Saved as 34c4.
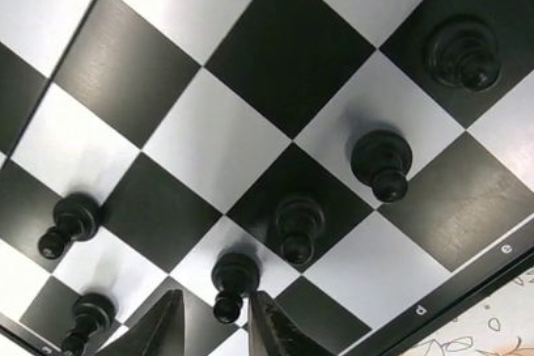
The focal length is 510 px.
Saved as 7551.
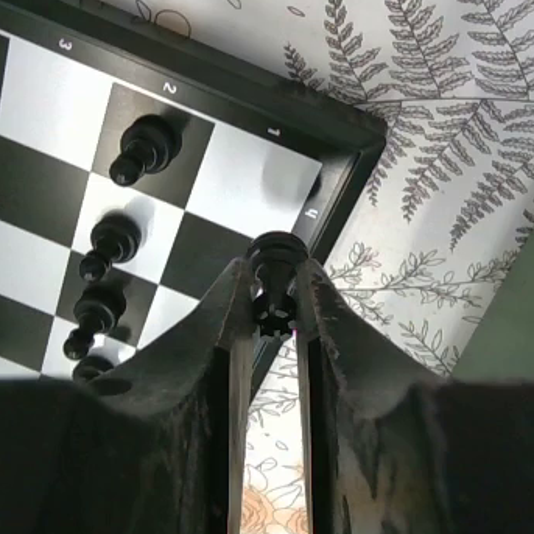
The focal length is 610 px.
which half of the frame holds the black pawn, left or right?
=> left
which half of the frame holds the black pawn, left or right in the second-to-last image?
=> right
